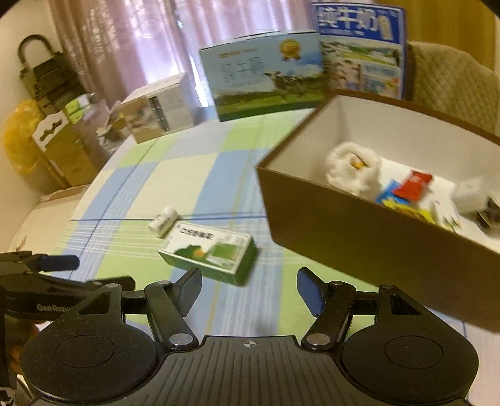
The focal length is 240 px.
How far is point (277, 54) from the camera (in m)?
0.430
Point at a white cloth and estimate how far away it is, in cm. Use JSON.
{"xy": [351, 168], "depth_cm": 27.1}
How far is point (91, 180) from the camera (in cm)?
108.6
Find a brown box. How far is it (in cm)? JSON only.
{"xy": [369, 237], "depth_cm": 18.3}
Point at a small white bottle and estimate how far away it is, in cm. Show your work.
Position in the image: (162, 221)
Opposite edges: (152, 233), (175, 209)
Apparent size = √((175 - 152)² + (233 - 209)²) = 33 px
True size ≈ 5.1 cm
Depth = focal length · true size / apparent size = 240 · 5.1 / 33 = 37.1 cm
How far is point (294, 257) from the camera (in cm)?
27.9
